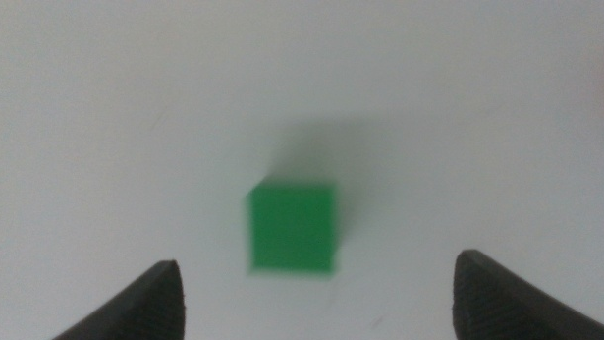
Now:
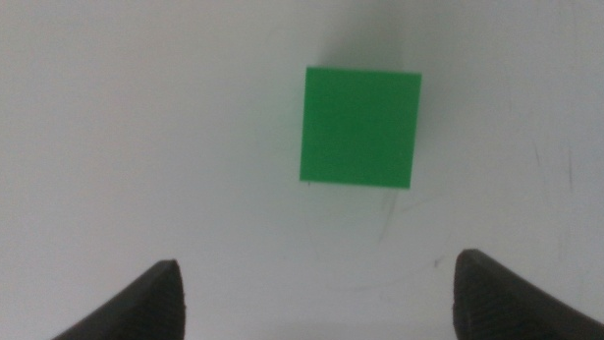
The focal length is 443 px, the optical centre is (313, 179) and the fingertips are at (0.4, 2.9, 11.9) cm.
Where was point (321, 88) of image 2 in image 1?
[265, 203]
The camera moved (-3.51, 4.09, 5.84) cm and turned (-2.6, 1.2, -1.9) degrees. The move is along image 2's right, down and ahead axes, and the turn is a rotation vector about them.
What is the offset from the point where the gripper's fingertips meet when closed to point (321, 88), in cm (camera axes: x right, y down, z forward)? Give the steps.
Same point in image 1: (265, 203)
Lens distortion: small
Corrected for the turn = (265, 203) rotated by (2.6, -1.2, 1.9) degrees = (255, 181)
Shift in y = 181 − 88 = 93 px
Pixels from centre = 181 − 179 = 2 px
Depth = (focal length × move down − pixels from centre × move ahead) ÷ shift = (443 × 4.09 − 2 × 5.84) ÷ 93 = (1811.87 − 11.68) ÷ 93 = 1800.19 ÷ 93 = 19.4 cm
Right of the camera = (x − centre x) × depth ÷ focal length = (321 − 313) × 19.4 ÷ 443 = 0.4 cm
Down from the camera = (y − centre y) × depth ÷ focal length = (88 − 179) × 19.4 ÷ 443 = -4.0 cm
From the fingertips = (right, down, depth) − fingertips = (0.4, -4.0, 19.4) − (0.4, 2.9, 11.9) = (0.0, -6.9, 7.5) cm
Would the fingertips close on that exact spot? no
